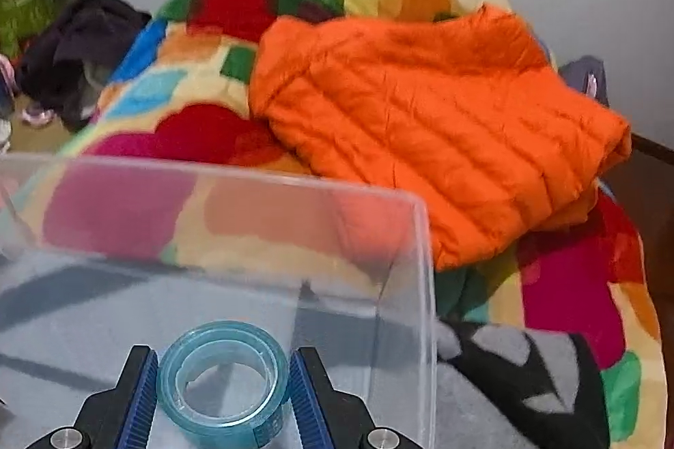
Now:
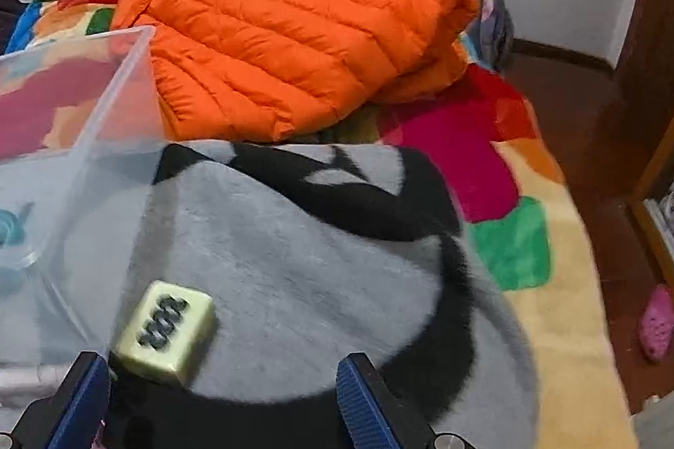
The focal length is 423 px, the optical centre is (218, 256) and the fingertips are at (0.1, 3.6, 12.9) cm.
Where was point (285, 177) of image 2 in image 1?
[506, 395]
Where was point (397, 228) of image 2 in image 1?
out of view
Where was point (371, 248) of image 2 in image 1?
out of view
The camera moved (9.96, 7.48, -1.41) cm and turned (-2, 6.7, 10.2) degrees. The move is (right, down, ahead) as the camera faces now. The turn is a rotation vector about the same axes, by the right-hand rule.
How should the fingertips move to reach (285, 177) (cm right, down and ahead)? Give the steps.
Match in image 1: (506, 395)
Lens distortion: too large to triangulate
Depth by eye ≈ 19.4 cm
Right of the camera = (x - centre x) * depth / focal length = (285 - 218) * 19.4 / 423 = 3.1 cm
Down from the camera = (y - centre y) * depth / focal length = (177 - 256) * 19.4 / 423 = -3.6 cm
From the fingertips = (right, down, depth) - fingertips = (3.1, -3.6, 19.4) - (0.1, 3.6, 12.9) = (3.0, -7.2, 6.5) cm
Would the fingertips close on that exact spot? no
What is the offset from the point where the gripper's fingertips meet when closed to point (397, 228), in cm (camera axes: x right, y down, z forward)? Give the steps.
Match in image 1: out of view, so can't triangulate
Depth by eye ≈ 17.0 cm
Right of the camera ≈ 7.7 cm
Down from the camera ≈ -1.2 cm
From the fingertips = (right, down, depth) - fingertips = (7.7, -1.2, 17.0) - (0.1, 3.6, 12.9) = (7.6, -4.8, 4.1) cm
Would the fingertips close on that exact spot? no
